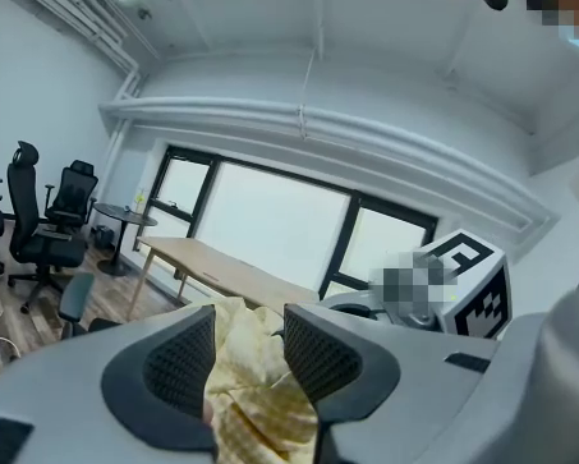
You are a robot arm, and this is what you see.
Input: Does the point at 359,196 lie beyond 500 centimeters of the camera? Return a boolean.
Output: False
